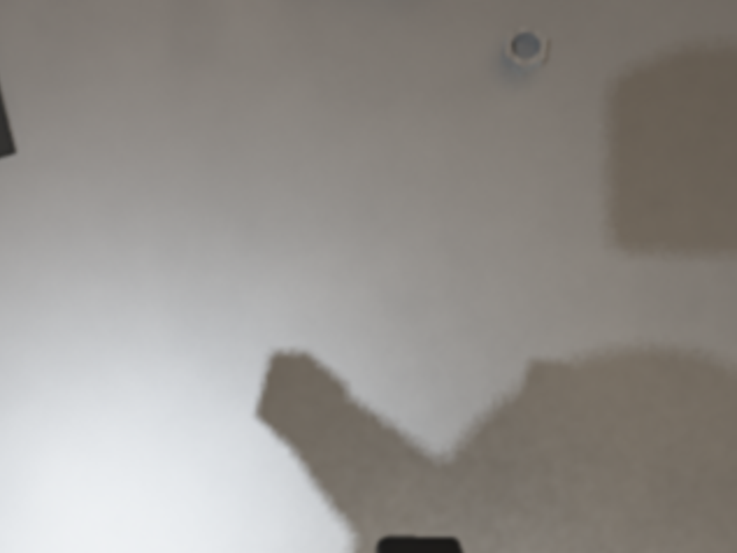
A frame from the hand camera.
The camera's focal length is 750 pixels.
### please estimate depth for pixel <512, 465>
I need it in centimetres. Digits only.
18.4

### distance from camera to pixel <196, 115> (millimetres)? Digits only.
196

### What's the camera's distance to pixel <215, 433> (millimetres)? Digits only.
183

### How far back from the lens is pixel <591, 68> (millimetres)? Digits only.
199

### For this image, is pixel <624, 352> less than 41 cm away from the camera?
yes

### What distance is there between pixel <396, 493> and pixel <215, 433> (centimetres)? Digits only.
4.7

